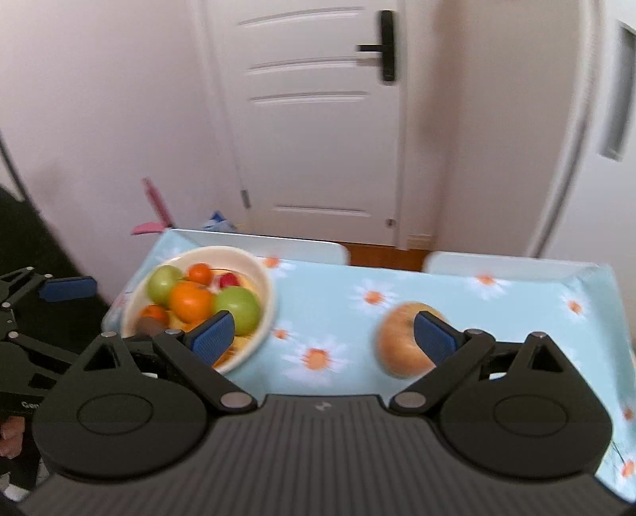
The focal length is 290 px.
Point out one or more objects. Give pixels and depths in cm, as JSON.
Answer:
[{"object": "yellow-brown apple", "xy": [400, 343], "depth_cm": 23.6}, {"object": "cream bowl", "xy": [267, 286], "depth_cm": 33.1}]

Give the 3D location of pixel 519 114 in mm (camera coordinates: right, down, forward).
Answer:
(347, -226, 399)

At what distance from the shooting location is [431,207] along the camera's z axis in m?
1.279

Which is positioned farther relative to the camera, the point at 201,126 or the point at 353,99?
the point at 201,126

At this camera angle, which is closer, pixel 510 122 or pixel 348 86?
pixel 510 122

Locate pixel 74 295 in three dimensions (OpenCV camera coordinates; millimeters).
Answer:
(-208, 44, 182)

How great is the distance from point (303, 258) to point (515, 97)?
1.552 ft

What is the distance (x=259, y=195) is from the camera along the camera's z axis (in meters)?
1.448

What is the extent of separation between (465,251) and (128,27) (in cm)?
128.0

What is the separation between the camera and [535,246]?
0.379 m

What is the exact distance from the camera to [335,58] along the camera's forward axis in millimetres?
942

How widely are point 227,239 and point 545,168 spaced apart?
18.52 inches

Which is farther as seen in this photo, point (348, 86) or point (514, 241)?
point (348, 86)

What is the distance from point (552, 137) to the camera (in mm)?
299

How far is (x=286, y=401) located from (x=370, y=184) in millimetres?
1272

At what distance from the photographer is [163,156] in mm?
943

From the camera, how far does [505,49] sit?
0.406m

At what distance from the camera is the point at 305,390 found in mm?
266
